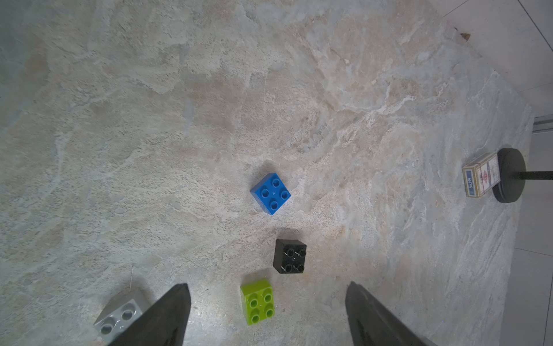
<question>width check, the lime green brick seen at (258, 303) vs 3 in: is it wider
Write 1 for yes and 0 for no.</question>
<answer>0</answer>
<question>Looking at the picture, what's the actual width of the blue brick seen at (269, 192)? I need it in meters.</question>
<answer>approximately 0.033 m</answer>
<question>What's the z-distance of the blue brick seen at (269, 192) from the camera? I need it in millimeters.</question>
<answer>approximately 202 mm</answer>
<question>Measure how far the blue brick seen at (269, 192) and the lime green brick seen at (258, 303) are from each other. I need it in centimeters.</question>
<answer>approximately 10.8 cm</answer>
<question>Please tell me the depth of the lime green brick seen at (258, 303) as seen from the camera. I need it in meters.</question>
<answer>approximately 0.202 m</answer>
